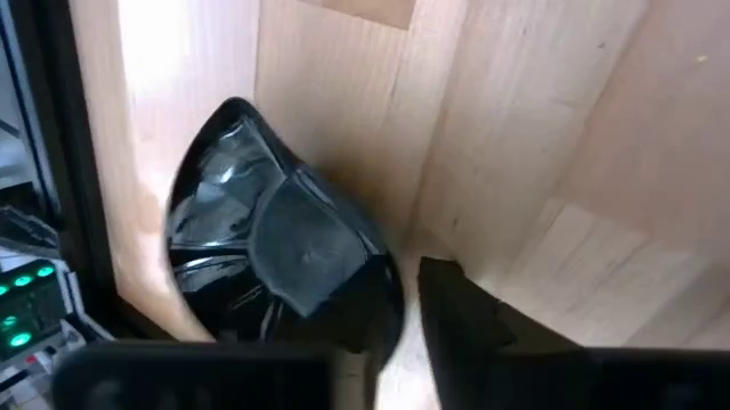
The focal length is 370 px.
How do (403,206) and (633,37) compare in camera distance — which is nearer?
(633,37)

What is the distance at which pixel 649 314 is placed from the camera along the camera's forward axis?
8.1 cm

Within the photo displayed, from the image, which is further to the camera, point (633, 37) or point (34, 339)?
point (34, 339)

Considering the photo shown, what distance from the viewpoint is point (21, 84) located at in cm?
15.2

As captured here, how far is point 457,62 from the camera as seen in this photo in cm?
8.1

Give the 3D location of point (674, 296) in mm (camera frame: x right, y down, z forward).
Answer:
(65, 19, 78)

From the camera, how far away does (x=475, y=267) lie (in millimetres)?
97

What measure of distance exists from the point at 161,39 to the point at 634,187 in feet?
0.463

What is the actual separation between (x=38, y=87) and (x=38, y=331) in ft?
0.444

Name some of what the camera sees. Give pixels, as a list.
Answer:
- wavy-rimmed plate (274,268)

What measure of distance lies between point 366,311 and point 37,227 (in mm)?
196

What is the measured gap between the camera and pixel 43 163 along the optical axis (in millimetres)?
168

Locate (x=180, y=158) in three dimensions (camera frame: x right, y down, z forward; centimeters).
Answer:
(-7.1, -1.9, 13.9)

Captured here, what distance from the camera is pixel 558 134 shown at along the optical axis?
77mm

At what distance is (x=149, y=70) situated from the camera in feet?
0.426

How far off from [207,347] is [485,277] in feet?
0.251

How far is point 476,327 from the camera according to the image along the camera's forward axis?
0.065 meters

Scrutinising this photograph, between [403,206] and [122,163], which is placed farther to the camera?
[122,163]
